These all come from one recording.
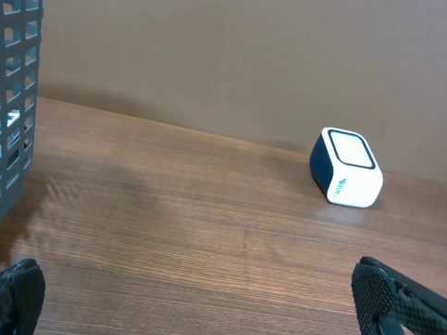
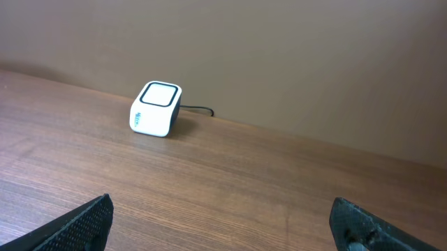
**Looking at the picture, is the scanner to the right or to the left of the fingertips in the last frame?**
left

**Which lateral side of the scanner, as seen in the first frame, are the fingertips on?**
left

